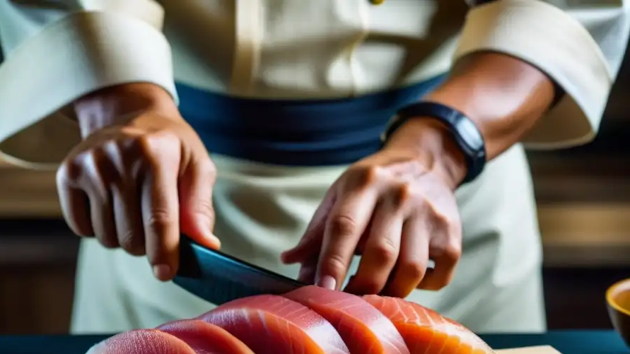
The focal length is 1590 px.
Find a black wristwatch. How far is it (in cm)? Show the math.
Location: (454, 127)
Edge pixels: (402, 107), (486, 155)
Size in pixels = √((486 − 402)² + (155 − 107)²) = 97 px
Physical size ≈ 6.5 cm
Depth = focal length × physical size ÷ size in pixels = 1590 × 6.5 ÷ 97 = 106.5 cm
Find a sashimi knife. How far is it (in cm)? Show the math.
Location: (225, 275)
Edge pixels: (179, 266), (301, 285)
Size in pixels = √((301 − 179)² + (285 − 266)²) = 123 px
Physical size ≈ 7.9 cm
Depth = focal length × physical size ÷ size in pixels = 1590 × 7.9 ÷ 123 = 102.1 cm
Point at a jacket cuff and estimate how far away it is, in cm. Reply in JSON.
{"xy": [68, 80], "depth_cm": 110.8}
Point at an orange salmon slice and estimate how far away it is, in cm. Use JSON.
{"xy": [445, 347], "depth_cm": 94.6}
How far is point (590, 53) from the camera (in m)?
1.165
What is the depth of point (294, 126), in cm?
117.2
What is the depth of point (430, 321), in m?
0.957
